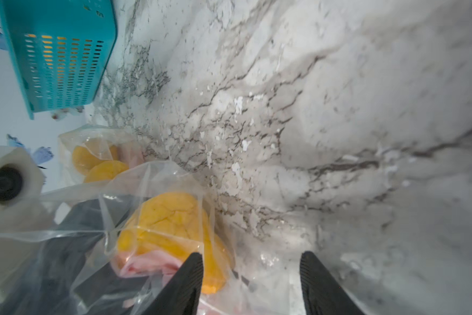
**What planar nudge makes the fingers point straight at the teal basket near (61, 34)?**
Left by 0.23 m and up by 0.12 m.

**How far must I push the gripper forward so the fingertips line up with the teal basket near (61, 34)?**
0.19 m.

